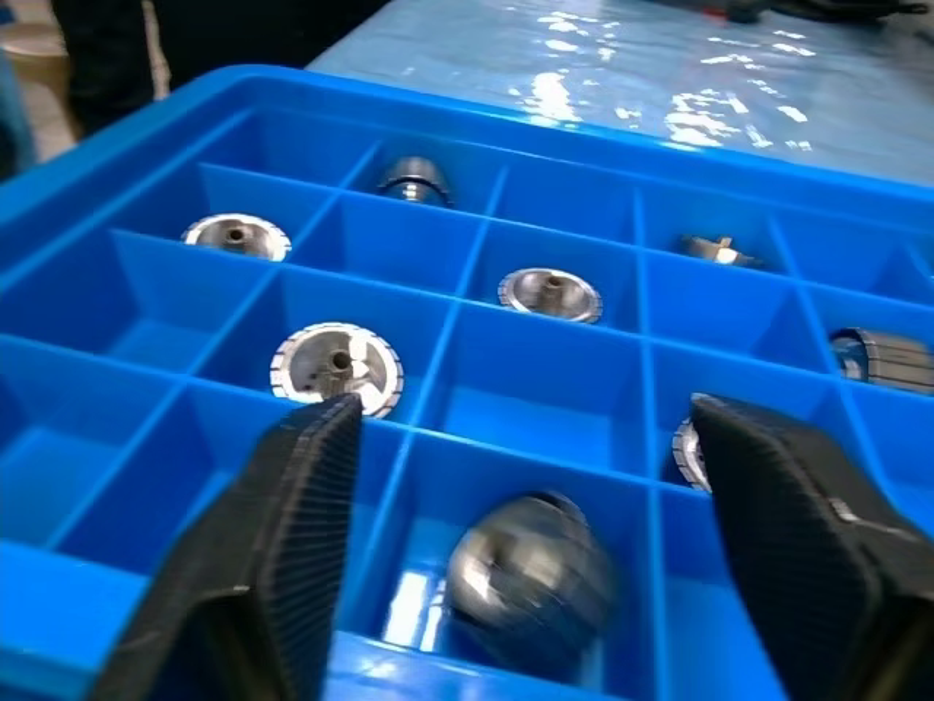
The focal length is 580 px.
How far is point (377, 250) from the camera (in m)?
0.21
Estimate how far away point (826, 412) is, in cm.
15.6
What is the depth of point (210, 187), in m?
0.21
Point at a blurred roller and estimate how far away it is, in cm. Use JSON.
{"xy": [529, 584], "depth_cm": 11.4}
